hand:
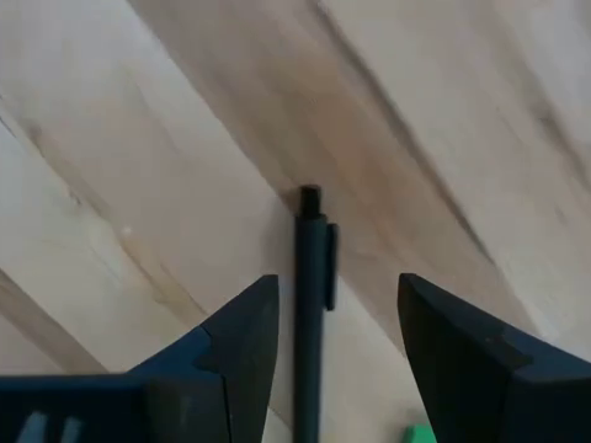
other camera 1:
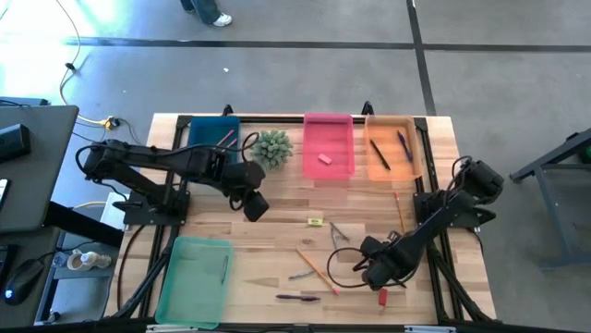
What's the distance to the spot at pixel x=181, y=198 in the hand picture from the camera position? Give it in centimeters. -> Maybe 12.4cm.
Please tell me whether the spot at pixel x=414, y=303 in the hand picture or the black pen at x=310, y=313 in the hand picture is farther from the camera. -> It's the black pen at x=310, y=313 in the hand picture.
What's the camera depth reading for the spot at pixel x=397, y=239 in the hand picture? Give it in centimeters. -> The depth is 12.8cm.
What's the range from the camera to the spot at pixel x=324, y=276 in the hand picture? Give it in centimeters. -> Roughly 13.0cm from the viewpoint.
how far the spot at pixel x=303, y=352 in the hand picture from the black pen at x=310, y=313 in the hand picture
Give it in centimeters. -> The distance is about 1.6cm.
